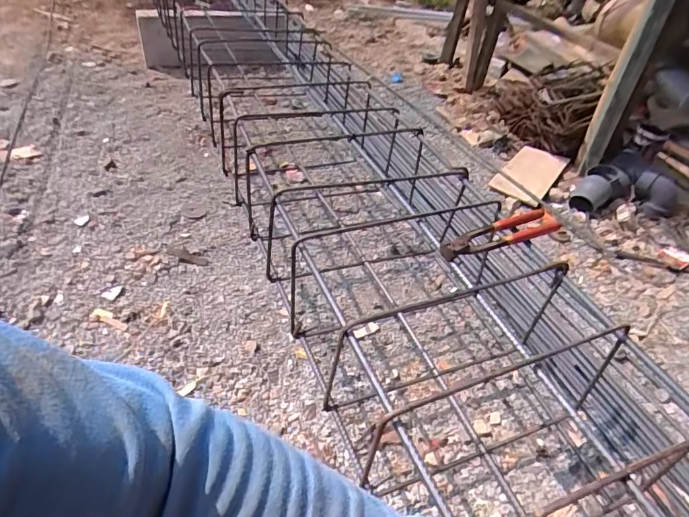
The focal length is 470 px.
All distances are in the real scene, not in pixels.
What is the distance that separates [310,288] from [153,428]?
33.43 inches

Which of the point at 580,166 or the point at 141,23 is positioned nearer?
the point at 580,166

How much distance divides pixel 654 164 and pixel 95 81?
2.107 meters

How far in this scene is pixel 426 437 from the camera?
85.9 cm

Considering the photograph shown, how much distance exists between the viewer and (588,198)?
4.801ft

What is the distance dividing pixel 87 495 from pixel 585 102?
1813 millimetres

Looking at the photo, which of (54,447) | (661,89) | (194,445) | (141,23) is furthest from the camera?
(661,89)

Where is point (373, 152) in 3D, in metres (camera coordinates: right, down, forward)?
(0.084, -0.310, 1.363)

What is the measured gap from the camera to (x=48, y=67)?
5.694ft

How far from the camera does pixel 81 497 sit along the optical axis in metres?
0.206

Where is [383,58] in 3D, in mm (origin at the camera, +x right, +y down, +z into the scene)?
(208, -1076, 2508)

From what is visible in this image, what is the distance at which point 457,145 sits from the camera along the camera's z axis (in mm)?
1768

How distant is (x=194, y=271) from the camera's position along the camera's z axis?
1.102 metres

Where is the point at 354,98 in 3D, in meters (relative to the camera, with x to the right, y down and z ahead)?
(0.044, -0.676, 1.974)

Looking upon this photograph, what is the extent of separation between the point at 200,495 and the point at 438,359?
2.627 feet

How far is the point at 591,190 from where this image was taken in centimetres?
145.8

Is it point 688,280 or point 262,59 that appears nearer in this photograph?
point 688,280

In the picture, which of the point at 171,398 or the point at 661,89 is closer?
the point at 171,398

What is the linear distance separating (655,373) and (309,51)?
1366 millimetres

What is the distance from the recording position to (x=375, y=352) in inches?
38.73

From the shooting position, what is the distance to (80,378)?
0.228 metres

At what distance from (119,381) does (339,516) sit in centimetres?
15.0

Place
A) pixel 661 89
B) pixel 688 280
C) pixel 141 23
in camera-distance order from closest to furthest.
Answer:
pixel 688 280 < pixel 141 23 < pixel 661 89
